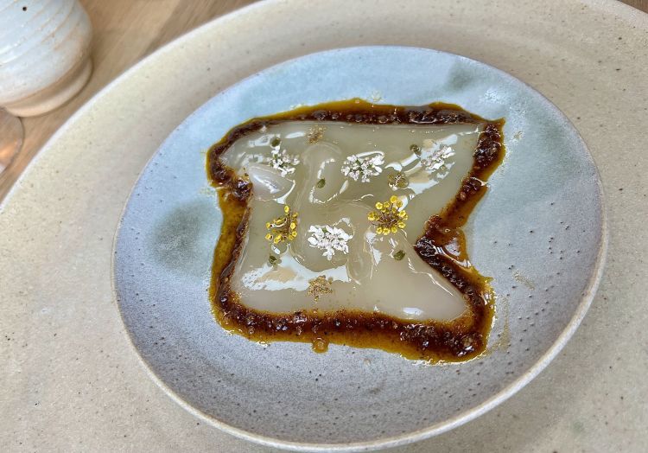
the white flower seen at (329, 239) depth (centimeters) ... 33.0
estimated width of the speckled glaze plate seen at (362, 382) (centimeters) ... 19.2
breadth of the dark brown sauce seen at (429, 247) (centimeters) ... 10.1
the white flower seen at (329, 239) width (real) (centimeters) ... 1.7
